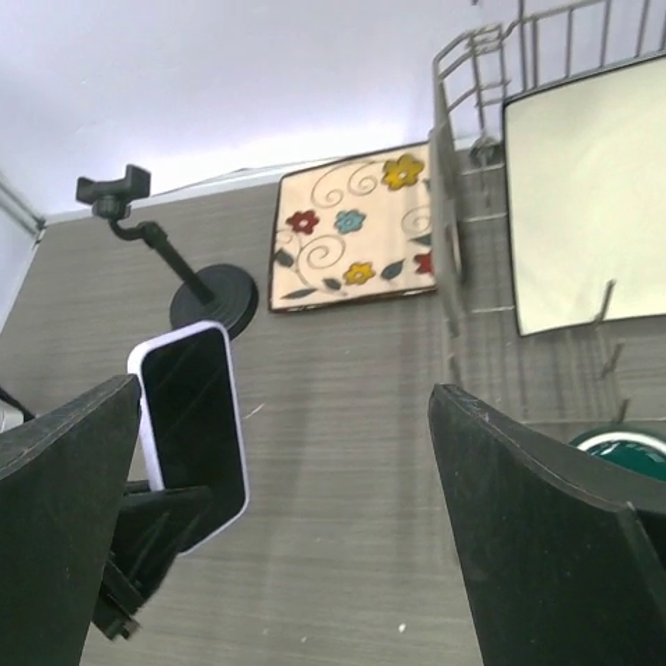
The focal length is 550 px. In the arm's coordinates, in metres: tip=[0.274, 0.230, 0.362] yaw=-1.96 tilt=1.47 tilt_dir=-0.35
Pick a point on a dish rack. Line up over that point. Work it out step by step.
Dish rack: pixel (658, 373)
Going straight down, the gripper lands at: (457, 589)
Offset right in the image ≈ 0.184 m
Offset up in the image ≈ 0.152 m
Image right, in the arm's axes = (cos(yaw), sin(yaw)) = (cos(-1.96), sin(-1.96)) = (-0.379, -0.925)
Image up, in the arm's axes = (-sin(yaw), cos(yaw)) = (0.925, -0.379)
Move = offset right × image right + offset up × image up = 0.184 × (-0.379, -0.925) + 0.152 × (0.925, -0.379) = (0.071, -0.228) m
Target = tip + move = (0.274, 0.230) + (0.071, -0.228) = (0.345, 0.002) m
Length of the move = √(0.071² + (-0.228)²) = 0.239 m
Lined up to begin with (within 0.02 m)? 0.239 ≥ 0.02, so no
